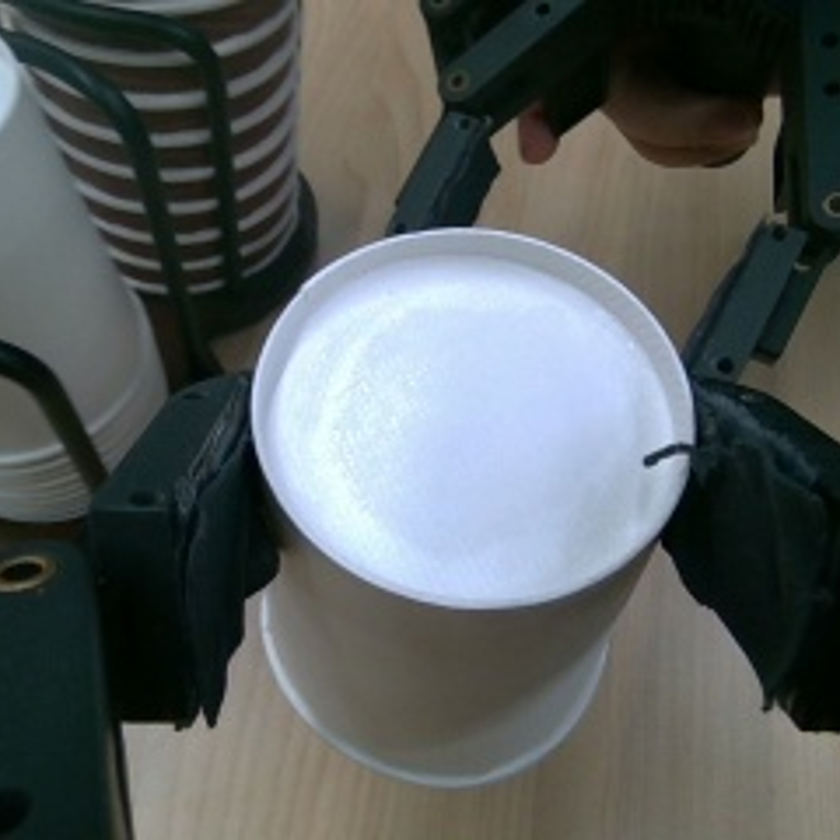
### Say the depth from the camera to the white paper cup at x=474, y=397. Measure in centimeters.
The depth is 10 cm.

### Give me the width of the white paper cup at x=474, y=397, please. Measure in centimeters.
About 5 cm.

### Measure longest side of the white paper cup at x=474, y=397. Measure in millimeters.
Roughly 90 mm.

